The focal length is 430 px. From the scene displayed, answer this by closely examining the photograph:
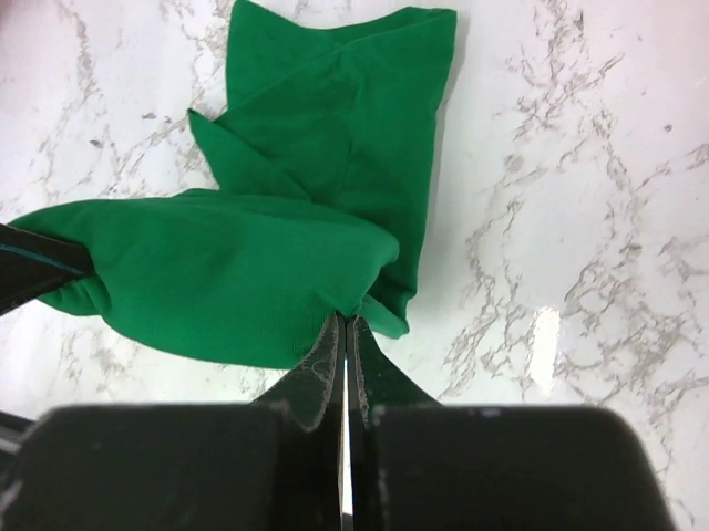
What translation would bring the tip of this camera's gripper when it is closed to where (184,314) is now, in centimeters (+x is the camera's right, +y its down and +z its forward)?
(-6.4, -0.2, 2.1)

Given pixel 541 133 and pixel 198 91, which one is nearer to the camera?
pixel 541 133

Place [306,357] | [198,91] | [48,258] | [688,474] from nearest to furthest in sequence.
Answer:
[306,357]
[48,258]
[688,474]
[198,91]

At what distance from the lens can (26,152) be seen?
43.8 centimetres

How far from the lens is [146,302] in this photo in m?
0.174

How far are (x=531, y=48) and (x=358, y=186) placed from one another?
6.13 inches

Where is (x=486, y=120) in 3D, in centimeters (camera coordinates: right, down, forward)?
(9.7, -10.6, 31.1)

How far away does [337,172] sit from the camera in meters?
0.329

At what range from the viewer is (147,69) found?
0.396 m

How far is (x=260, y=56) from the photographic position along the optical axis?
350mm

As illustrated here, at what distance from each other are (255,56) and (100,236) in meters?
0.233

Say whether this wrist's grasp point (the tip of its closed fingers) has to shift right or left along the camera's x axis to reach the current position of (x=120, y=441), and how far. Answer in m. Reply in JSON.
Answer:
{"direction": "left", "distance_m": 0.016}

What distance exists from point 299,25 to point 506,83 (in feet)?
0.550

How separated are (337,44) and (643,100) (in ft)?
0.711

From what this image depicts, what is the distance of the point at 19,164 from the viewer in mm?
440

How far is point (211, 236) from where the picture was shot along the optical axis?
0.579 ft

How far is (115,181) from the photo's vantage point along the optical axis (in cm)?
40.5

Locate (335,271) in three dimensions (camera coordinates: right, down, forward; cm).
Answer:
(-0.7, 0.2, 16.6)

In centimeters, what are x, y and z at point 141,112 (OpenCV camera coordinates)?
(-19.6, -14.3, 39.8)

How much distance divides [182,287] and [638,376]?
0.286m

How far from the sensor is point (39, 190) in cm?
43.2

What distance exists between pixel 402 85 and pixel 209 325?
0.229 m

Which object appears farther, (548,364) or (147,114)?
(147,114)

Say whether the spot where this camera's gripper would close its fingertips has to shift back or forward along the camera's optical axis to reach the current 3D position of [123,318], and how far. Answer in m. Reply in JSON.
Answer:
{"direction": "forward", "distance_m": 0.030}

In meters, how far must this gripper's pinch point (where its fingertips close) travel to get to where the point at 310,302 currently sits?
0.018

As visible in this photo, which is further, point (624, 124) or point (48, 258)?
point (624, 124)

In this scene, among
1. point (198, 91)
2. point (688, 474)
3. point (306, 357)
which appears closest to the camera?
point (306, 357)
